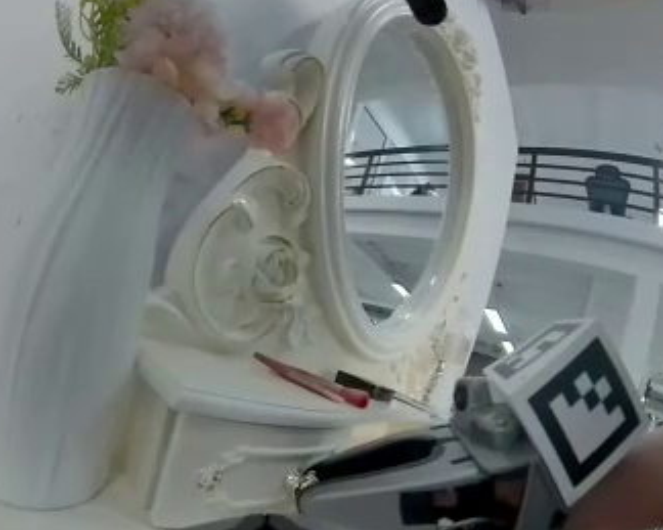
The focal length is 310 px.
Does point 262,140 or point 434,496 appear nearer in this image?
point 434,496

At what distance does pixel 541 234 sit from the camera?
309.9 cm

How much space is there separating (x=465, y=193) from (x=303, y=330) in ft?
1.901

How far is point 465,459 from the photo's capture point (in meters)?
0.142

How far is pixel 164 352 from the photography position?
0.622 ft

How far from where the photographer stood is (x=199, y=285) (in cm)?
25.0

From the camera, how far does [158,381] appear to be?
139 millimetres

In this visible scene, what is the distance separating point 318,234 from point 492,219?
0.932m

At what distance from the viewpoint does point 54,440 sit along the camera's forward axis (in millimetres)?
94

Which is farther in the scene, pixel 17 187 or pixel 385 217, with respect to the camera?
pixel 385 217

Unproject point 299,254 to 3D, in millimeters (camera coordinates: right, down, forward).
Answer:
(-34, -12, 350)

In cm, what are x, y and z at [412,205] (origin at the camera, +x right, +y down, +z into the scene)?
(98.1, -73.8, 397.1)

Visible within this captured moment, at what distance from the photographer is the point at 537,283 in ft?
12.412

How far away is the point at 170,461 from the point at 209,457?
0.84 inches

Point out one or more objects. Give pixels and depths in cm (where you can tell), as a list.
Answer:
- drawer (219, 467): 13.3 cm
- oval mirror (402, 183)

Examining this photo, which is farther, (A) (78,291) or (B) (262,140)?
(B) (262,140)

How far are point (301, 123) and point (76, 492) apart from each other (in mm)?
366

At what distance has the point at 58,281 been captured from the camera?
4.19 inches
